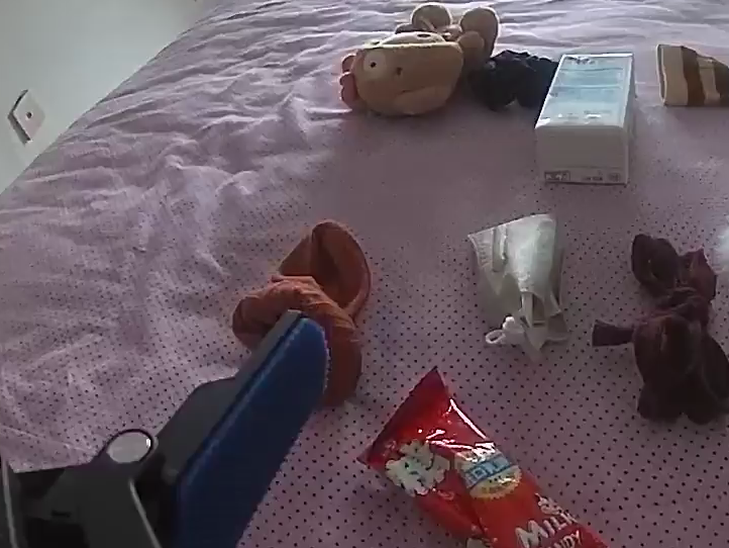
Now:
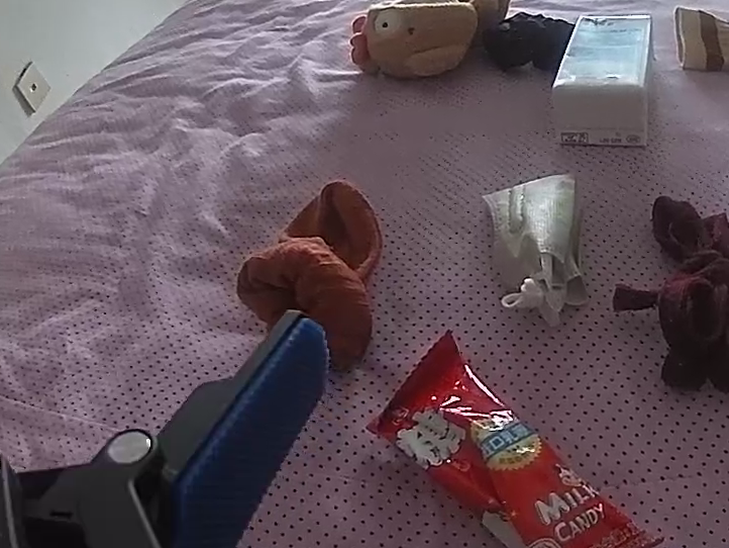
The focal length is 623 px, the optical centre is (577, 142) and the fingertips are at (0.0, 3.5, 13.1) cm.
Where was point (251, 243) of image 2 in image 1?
[246, 280]
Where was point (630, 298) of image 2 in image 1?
[609, 334]
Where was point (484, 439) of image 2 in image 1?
[467, 469]
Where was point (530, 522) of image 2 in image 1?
[510, 547]
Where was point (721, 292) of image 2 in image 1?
[695, 328]
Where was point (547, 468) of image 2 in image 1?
[527, 497]
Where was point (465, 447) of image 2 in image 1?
[450, 477]
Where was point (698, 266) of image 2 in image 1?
[673, 302]
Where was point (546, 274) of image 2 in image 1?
[527, 312]
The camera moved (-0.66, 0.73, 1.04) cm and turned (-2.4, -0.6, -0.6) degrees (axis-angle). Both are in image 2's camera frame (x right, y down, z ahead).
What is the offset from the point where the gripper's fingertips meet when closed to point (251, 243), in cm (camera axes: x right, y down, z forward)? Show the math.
In image 1: (246, 280)
Lens distortion: too large to triangulate
Estimated depth ≈ 29.4 cm
Right of the camera ≈ -17.2 cm
Down from the camera ≈ 5.3 cm
Offset = (right, down, depth) − fingertips = (-17.2, 5.3, 29.4) − (0.0, 3.5, 13.1) = (-17.2, 1.8, 16.3) cm
Would the fingertips close on that exact spot? no
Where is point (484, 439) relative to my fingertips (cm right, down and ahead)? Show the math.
In image 1: (467, 469)
Lens distortion: too large to triangulate
Estimated depth ≈ 17.8 cm
Right of the camera ≈ -2.9 cm
Down from the camera ≈ 9.3 cm
Offset = (right, down, depth) − fingertips = (-2.9, 9.3, 17.8) − (0.0, 3.5, 13.1) = (-2.9, 5.8, 4.7) cm
Would the fingertips close on that exact spot? no
